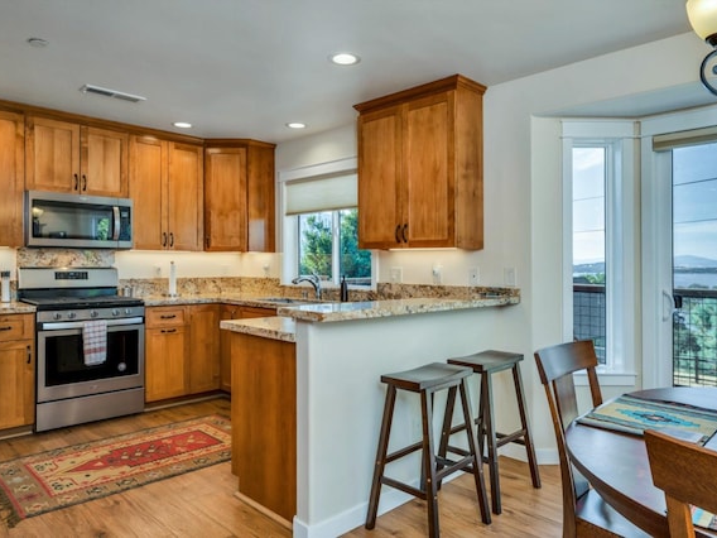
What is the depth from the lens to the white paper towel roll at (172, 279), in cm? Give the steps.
Edge pixels: (172, 260), (172, 297)
Real span parallel to the image plane ≈ 35.6 cm
Apparent span = 297 - 260 = 37 px
Focal length ≈ 500 px
Distance from the camera = focal length * real span / apparent span = 500 * 35.6 / 37 = 481.1 cm
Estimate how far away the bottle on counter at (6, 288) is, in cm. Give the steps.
Edge pixels: (5, 270), (6, 303)
Real span parallel to the image plane ≈ 25.5 cm
Apparent span = sqrt((6 - 5)^2 + (303 - 270)^2) = 33 px
Distance from the camera = focal length * real span / apparent span = 500 * 25.5 / 33 = 386.4 cm
